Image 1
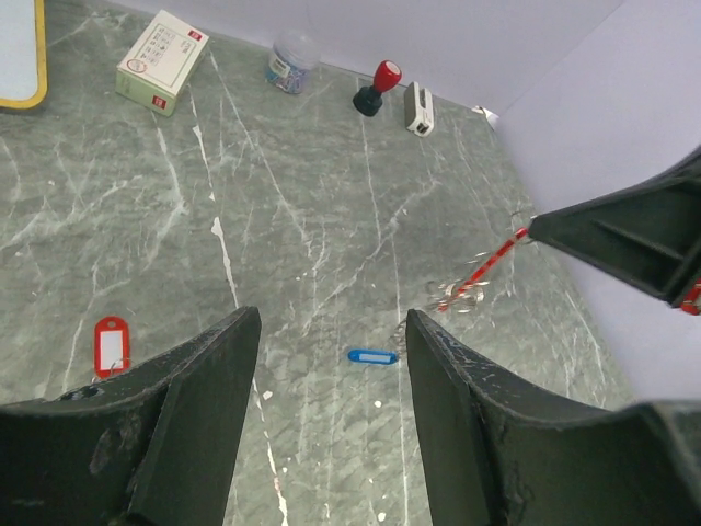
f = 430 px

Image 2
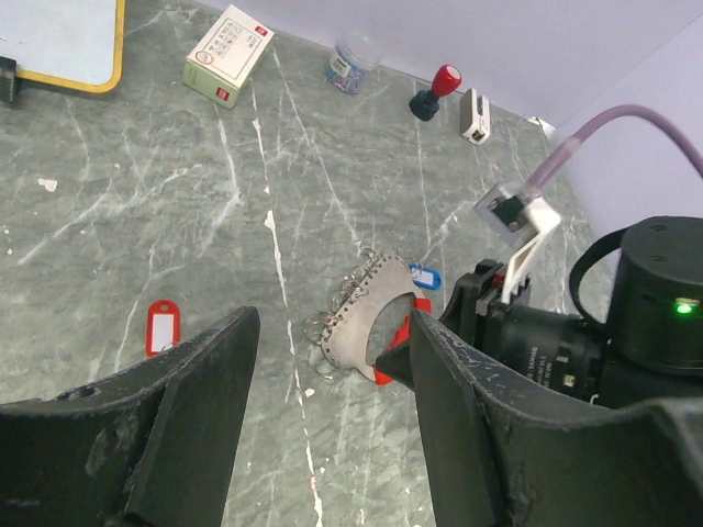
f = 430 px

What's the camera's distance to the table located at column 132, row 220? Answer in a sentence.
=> It's 345 millimetres away.
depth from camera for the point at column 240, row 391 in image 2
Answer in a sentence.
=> I'd estimate 126 millimetres.
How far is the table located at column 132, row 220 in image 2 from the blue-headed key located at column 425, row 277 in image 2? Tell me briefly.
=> About 298 millimetres apart.
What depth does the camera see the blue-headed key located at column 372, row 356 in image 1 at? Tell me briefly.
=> Approximately 426 millimetres.
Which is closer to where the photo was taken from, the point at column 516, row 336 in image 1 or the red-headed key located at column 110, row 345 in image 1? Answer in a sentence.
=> Pretty sure it's the red-headed key located at column 110, row 345 in image 1.
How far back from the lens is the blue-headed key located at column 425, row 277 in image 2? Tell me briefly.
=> 482 millimetres from the camera.
